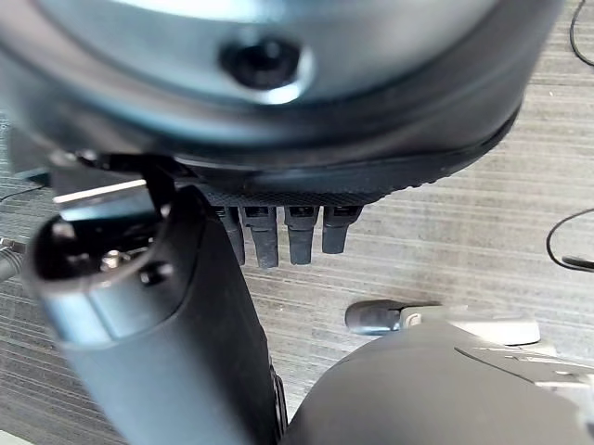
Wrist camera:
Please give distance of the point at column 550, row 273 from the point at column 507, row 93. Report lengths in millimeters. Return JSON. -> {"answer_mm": 682}
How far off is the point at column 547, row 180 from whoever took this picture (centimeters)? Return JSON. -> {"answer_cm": 56}
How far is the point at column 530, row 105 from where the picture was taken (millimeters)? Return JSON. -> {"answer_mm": 570}
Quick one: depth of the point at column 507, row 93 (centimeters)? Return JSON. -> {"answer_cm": 6}
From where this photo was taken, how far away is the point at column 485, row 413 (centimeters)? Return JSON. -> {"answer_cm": 10}
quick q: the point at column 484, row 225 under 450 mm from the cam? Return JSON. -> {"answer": false}
